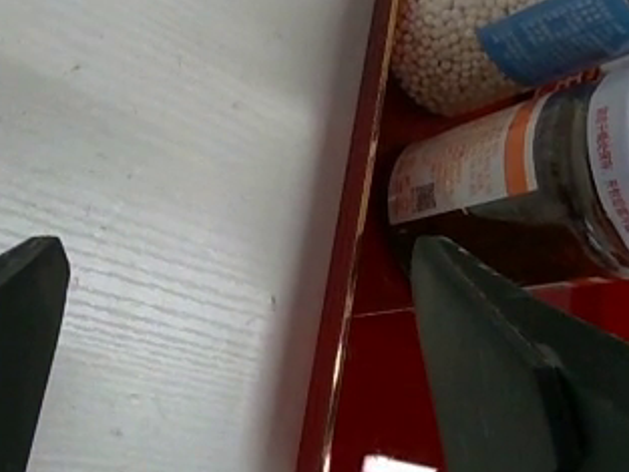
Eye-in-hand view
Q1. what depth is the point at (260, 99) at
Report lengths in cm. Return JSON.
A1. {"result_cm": 25.9}

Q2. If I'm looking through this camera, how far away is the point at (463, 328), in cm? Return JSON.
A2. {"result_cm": 11.7}

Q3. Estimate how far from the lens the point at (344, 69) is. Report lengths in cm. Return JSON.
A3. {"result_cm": 28.7}

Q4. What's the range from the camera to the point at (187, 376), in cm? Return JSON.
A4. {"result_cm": 22.6}

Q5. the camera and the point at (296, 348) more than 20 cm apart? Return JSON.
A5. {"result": true}

